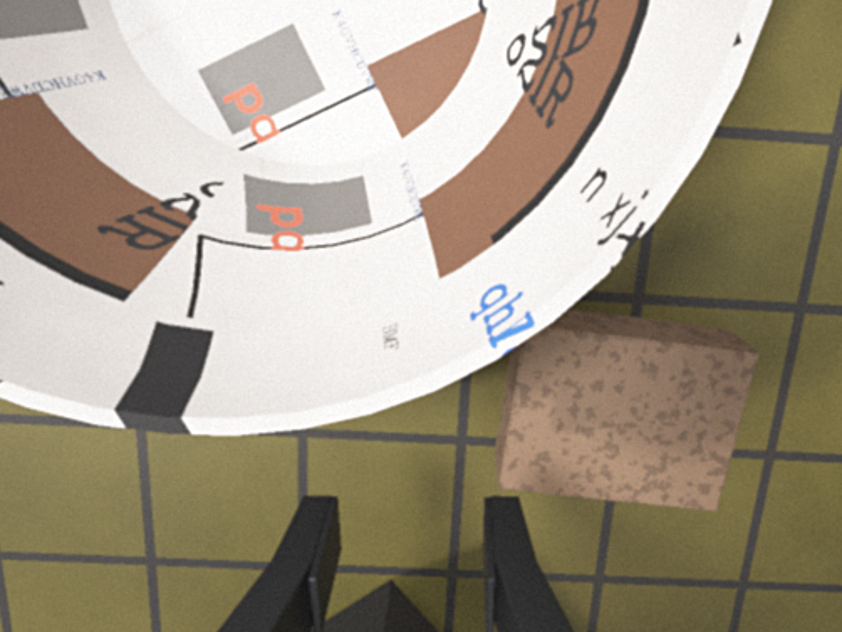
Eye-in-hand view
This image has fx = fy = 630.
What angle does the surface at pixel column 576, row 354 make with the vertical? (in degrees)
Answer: About 90°
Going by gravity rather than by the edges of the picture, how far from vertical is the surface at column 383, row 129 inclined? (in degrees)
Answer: About 90°
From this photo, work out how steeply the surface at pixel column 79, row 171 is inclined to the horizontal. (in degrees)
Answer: About 62°
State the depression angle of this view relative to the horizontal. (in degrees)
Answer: About 71°
